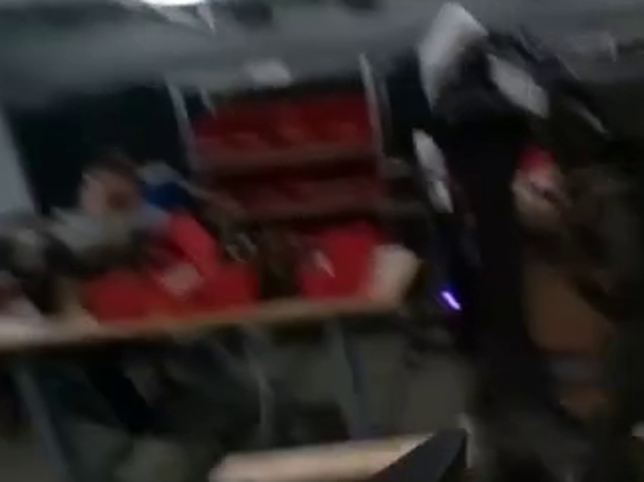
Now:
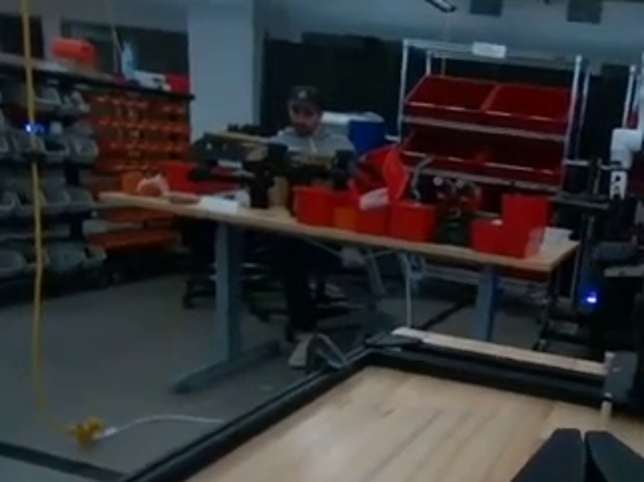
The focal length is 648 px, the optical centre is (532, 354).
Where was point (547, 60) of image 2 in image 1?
[334, 68]
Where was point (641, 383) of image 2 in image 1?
[508, 464]
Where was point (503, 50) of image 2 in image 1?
[283, 67]
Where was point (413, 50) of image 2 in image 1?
[184, 90]
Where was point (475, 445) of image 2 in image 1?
out of view
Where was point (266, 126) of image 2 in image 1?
[42, 210]
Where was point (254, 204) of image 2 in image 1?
[42, 312]
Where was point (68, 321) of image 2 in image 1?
out of view
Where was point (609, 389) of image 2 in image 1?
out of view
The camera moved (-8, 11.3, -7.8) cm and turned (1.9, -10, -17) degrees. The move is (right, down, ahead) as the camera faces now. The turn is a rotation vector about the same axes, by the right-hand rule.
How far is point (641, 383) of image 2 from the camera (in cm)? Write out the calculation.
Same point in image 1: (508, 464)
Lens distortion: small
Corrected for the turn = (508, 464) rotated by (-1.9, 10, 17) degrees = (585, 491)
Shift in y = 491 − 383 = 108 px
Pixels from centre = 491 − 354 = 137 px
Depth = (focal length × move down − pixels from centre × move ahead) ÷ shift = (648 × 11.3 − 137 × (-7.8)) ÷ 108 = (7322.4 − (-1068.6)) ÷ 108 = 8391 ÷ 108 = 77.7 cm
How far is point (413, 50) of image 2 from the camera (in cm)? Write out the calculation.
Same point in image 1: (184, 90)
Lens distortion: small
Corrected for the turn = (184, 90) rotated by (-1.9, 10, 17) degrees = (400, 63)
Shift in x = 400 − 413 = -13 px
Pixels from centre = 400 − 532 = -132 px
Depth = (focal length × move right − pixels from centre × move ahead) ÷ shift = (648 × (-8) − (-132) × (-7.8)) ÷ (-13) = (-5184 − 1029.6) ÷ (-13) = -6213.6 ÷ (-13) = 478.0 cm
